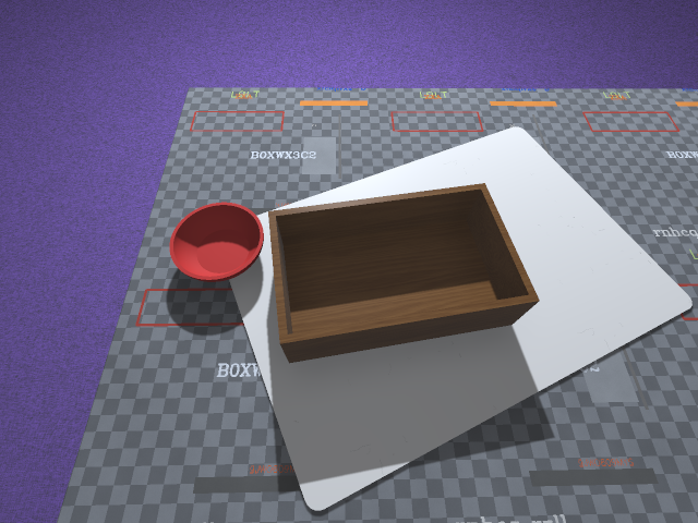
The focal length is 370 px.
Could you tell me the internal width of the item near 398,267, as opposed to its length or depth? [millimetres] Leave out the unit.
117
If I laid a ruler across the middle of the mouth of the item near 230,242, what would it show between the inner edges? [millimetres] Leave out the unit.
85
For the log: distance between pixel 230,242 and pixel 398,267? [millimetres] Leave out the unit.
180
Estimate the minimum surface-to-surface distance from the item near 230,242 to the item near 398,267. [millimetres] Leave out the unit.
10
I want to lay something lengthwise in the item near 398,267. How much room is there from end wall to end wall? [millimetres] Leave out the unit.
203
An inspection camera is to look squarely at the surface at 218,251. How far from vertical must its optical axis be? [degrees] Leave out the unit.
0
